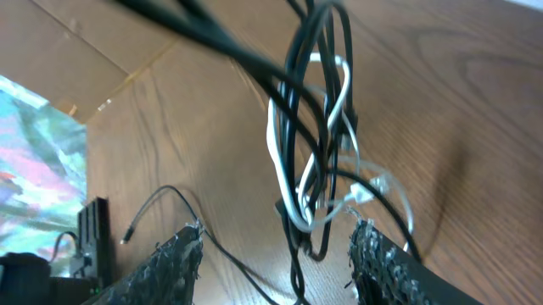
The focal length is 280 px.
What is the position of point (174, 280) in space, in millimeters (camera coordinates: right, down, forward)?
(-26, 36, 75)

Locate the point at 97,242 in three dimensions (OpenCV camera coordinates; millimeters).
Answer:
(-311, 167, 496)

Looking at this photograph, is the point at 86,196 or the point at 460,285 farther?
the point at 86,196

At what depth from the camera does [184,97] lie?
625mm

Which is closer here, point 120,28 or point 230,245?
point 230,245

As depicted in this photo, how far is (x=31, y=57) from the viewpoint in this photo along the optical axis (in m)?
0.668

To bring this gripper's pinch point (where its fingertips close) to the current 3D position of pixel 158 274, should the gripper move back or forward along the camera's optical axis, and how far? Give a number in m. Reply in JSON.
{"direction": "back", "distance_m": 0.027}

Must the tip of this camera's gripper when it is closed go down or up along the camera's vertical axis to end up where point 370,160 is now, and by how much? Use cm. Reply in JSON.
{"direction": "up", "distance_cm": 2.3}

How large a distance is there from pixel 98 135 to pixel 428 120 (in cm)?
76.7

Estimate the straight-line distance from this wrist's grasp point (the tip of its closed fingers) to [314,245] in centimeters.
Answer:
26.3

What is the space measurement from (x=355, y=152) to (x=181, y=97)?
434 millimetres

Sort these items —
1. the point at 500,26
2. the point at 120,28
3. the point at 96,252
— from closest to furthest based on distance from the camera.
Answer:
the point at 500,26, the point at 96,252, the point at 120,28

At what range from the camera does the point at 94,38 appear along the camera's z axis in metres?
0.695

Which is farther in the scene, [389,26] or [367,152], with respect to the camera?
[389,26]

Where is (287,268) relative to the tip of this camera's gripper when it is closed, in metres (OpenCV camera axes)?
(0.023, 0.111, 0.245)

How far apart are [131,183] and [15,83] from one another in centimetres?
44.6

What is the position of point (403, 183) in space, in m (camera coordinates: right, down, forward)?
(0.157, 0.038, 0.321)

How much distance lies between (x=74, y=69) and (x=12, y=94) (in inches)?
6.46

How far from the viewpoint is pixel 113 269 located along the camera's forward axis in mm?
483

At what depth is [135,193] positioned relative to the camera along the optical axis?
0.551m

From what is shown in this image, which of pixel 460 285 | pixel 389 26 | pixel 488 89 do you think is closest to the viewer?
pixel 460 285

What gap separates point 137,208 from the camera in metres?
0.526

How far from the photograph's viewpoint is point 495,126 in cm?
30.3

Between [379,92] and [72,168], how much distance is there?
38.75 inches

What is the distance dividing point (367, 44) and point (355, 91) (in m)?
0.094

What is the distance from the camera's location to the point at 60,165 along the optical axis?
89.4 cm

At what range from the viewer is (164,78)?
710mm
